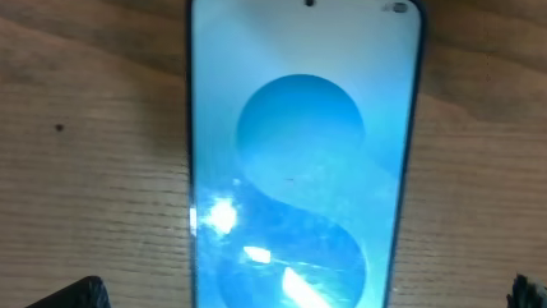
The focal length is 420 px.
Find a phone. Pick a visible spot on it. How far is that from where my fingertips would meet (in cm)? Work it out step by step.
Where the fingertips would meet: at (313, 306), depth ≈ 9.5 cm
Phone: at (306, 49), depth ≈ 12.9 cm
Ahead = object depth - fingertip depth = 12.9 - 9.5 = 3.4 cm
Right of the fingertips ≈ -0.2 cm
Down from the fingertips ≈ -6.8 cm
Total distance = sqrt(ahead^2 + right^2 + down^2) = sqrt(3.4^2 + (-0.2)^2 + (-6.8)^2) = 7.6 cm
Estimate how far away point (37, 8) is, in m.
0.129
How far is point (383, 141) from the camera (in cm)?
14.0
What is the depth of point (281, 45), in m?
0.129
